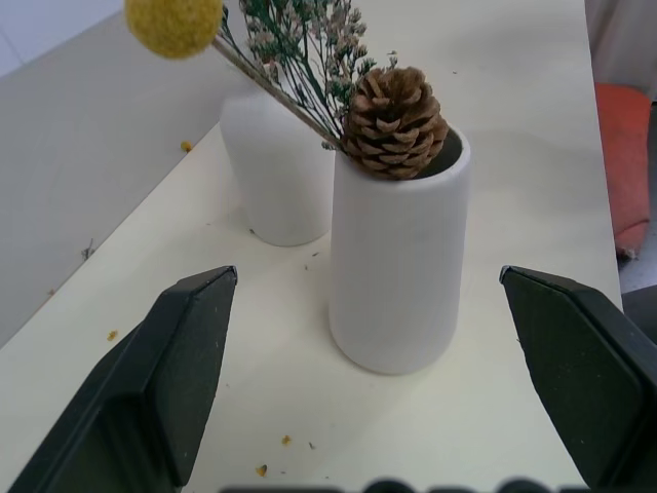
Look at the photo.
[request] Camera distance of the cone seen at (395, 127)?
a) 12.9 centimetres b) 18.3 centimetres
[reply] a)
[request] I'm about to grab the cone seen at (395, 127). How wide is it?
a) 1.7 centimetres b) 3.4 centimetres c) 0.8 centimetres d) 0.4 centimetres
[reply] b)
